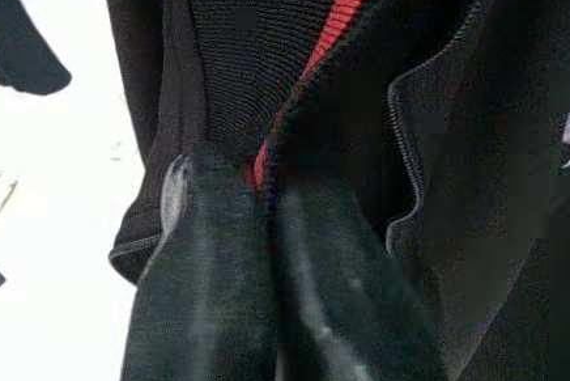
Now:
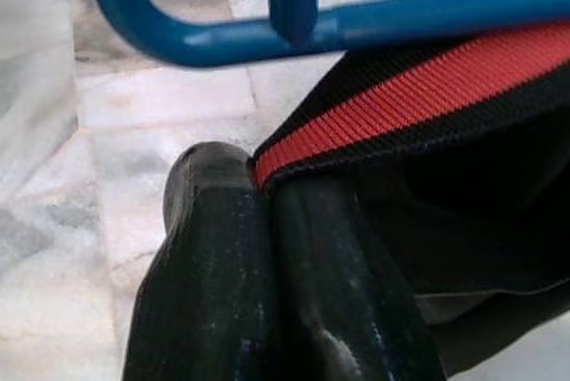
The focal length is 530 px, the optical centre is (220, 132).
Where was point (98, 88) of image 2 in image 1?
[129, 188]
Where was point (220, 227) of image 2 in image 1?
on the gripper
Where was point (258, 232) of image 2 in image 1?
on the gripper
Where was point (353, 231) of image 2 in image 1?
on the gripper
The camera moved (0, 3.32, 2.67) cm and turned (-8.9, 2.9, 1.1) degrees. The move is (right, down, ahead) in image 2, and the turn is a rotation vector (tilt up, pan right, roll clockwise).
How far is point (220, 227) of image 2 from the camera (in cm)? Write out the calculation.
Same point in image 1: it moves with the camera, so can't triangulate
Estimated depth ≈ 6.4 cm
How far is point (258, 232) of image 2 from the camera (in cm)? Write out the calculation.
Same point in image 1: it moves with the camera, so can't triangulate
Estimated depth ≈ 6.6 cm
